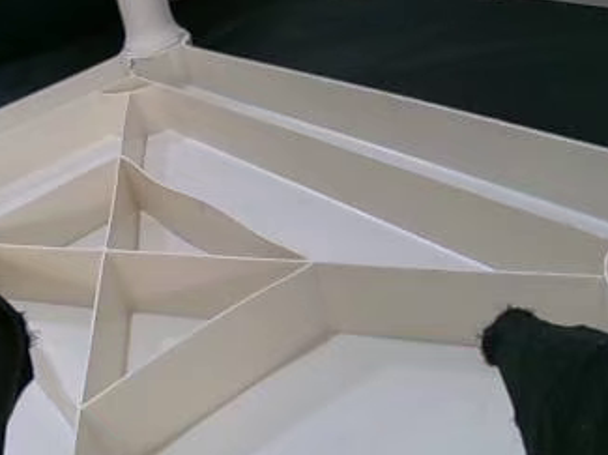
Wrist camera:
[request] Distance between the surface at [388, 293] and the surface at [427, 72] please
Report lengths in inches.
[reply] 10.2 inches
[request] delta depth the surface at [403, 111] vs the surface at [509, 240]? Report lengths in inches.
[reply] 2.7 inches
[request] Estimate the camera's range to the surface at [290, 302]. Report lengths in inches.
[reply] 10.1 inches
[request] What's the range from the camera to the surface at [371, 362]? Report lengths in inches.
[reply] 10.2 inches
